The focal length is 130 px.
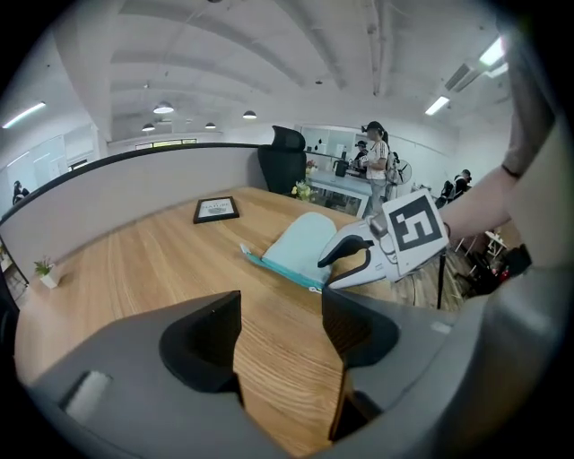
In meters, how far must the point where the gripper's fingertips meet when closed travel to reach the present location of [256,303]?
0.130

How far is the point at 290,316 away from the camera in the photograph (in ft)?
0.618

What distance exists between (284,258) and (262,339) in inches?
5.99

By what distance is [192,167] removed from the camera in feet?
1.756

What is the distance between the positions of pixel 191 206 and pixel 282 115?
613.9 cm

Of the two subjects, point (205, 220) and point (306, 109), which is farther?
point (306, 109)

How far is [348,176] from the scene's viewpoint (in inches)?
73.62

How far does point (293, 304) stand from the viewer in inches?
8.18

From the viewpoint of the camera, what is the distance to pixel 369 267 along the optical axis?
17.6 cm

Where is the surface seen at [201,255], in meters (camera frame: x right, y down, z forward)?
(-0.190, 0.067, 0.282)

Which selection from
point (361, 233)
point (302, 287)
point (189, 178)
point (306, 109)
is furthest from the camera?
point (306, 109)

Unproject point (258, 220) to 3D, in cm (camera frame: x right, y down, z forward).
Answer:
(-8.4, -2.4, 45.2)

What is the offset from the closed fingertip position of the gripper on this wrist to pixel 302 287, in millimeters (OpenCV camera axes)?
(27, 59, 128)

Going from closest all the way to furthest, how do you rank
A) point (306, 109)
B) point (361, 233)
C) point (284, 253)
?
point (361, 233) < point (284, 253) < point (306, 109)

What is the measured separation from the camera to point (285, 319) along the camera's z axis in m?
0.184

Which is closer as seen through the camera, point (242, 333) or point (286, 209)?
point (242, 333)

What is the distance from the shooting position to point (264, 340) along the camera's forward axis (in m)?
0.154

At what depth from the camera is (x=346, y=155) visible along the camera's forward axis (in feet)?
14.842

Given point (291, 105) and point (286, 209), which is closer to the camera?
point (286, 209)

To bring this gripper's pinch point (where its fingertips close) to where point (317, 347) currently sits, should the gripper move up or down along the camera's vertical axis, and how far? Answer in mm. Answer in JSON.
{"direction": "down", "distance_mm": 114}

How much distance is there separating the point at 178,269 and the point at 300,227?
0.972ft

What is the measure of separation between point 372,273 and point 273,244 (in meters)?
0.210

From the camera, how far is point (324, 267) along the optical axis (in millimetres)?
253

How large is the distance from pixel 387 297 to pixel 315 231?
21.6 centimetres

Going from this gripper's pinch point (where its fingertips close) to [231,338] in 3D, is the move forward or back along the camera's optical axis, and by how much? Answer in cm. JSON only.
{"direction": "back", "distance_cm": 4.5}

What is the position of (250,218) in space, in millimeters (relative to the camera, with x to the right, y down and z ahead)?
(-114, -30, 457)

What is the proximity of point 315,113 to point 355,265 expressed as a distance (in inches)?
234.71
